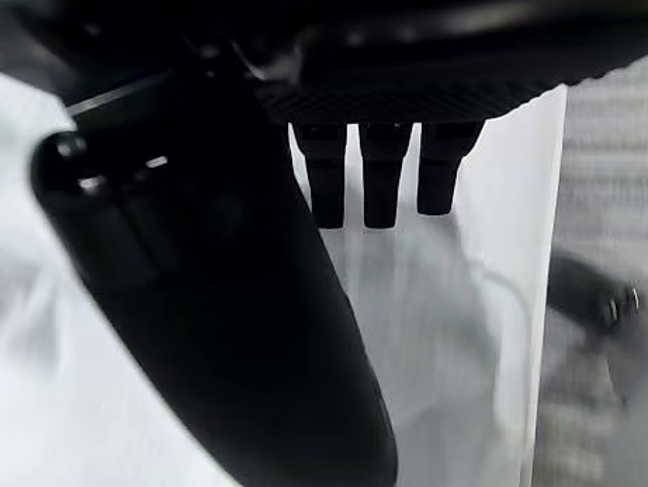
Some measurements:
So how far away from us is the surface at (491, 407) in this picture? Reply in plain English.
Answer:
23.9cm or so.
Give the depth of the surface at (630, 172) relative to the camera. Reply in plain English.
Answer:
62.6cm or so.
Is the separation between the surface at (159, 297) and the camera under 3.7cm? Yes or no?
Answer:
No
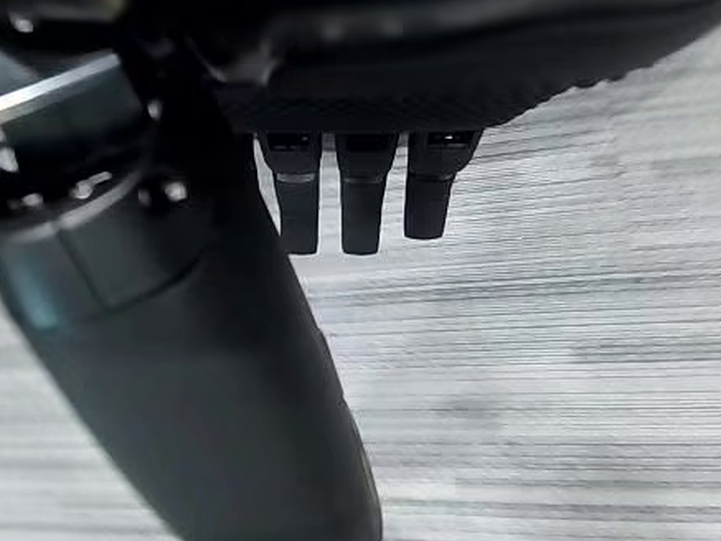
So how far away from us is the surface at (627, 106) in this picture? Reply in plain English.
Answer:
59.6cm or so.
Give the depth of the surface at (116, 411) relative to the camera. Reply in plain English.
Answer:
6.1cm or so.
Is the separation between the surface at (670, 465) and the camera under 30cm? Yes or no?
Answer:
No
